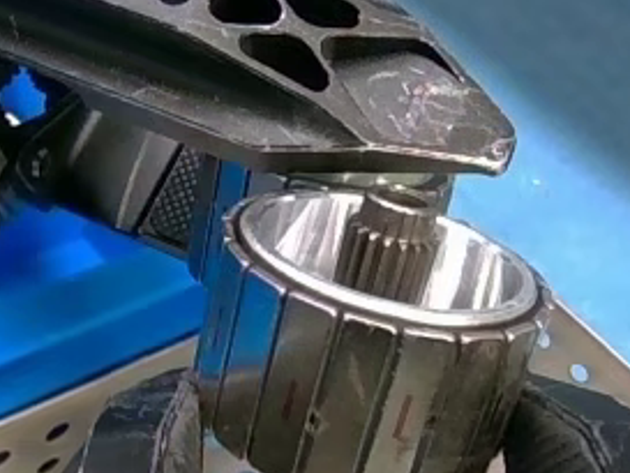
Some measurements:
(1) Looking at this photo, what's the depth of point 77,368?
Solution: The depth is 18.6 centimeters.
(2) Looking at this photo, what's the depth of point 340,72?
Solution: The depth is 9.8 centimeters.
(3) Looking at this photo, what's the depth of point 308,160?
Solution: The depth is 9.6 centimeters.
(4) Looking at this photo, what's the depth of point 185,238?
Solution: The depth is 14.9 centimeters.
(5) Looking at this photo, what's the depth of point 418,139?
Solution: The depth is 9.7 centimeters.
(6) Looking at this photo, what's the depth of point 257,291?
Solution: The depth is 8.4 centimeters.
